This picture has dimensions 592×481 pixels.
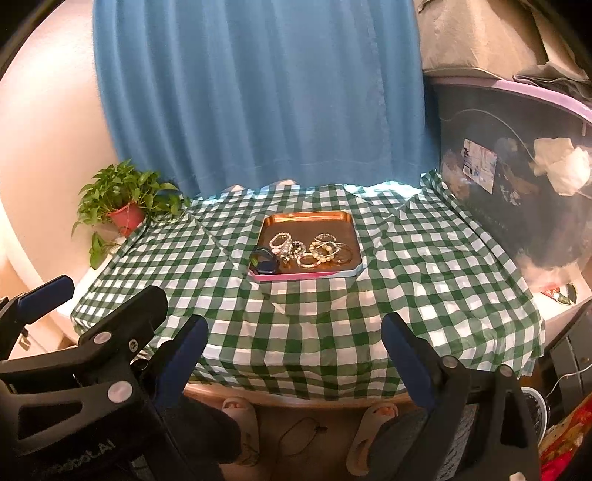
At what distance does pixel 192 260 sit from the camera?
57.9 cm

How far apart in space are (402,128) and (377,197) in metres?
0.259

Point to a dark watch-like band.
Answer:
(263, 261)

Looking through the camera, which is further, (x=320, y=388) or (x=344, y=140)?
(x=344, y=140)

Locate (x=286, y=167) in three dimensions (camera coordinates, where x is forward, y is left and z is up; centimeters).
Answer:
(81.9, 3.2, 31.6)

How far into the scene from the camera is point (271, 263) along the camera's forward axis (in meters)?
0.505

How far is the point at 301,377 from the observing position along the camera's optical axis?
360mm

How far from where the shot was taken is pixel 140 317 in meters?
0.075

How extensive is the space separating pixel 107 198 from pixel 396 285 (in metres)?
0.948

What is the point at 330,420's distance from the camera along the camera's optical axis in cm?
61.9

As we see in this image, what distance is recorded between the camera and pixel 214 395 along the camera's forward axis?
2.231 feet

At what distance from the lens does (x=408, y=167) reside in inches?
26.69

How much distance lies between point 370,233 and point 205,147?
650 mm

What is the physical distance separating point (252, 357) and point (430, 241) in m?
0.493

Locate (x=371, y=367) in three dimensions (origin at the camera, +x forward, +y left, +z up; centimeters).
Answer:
(31.4, -12.1, -18.5)

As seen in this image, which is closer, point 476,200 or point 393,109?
point 476,200

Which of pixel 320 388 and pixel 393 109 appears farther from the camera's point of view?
pixel 393 109

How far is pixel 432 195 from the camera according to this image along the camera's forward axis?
697 millimetres
